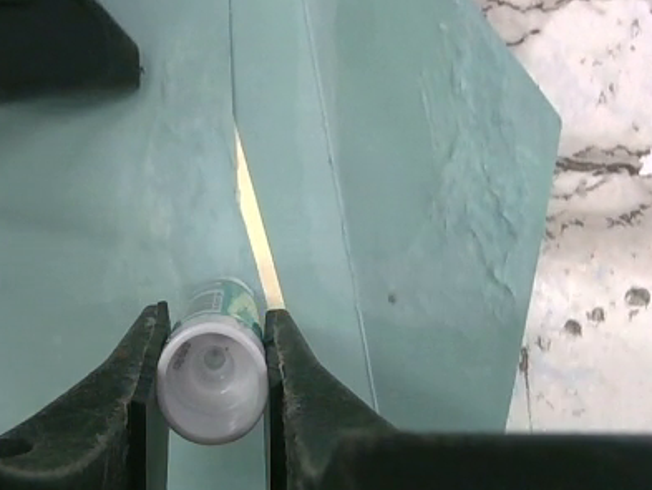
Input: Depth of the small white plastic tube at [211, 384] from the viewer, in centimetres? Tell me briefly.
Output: The small white plastic tube at [211, 384] appears at a camera distance of 11.1 centimetres.
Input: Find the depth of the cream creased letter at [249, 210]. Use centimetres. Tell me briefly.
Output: The cream creased letter at [249, 210] sits 18.2 centimetres from the camera.
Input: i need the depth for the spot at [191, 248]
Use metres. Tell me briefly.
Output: Seen from the camera, the spot at [191, 248] lies at a depth of 0.180 metres.
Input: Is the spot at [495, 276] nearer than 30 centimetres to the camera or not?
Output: yes
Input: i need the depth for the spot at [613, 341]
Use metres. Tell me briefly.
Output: The distance from the camera to the spot at [613, 341] is 0.187 metres.
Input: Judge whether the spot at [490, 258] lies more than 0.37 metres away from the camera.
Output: no
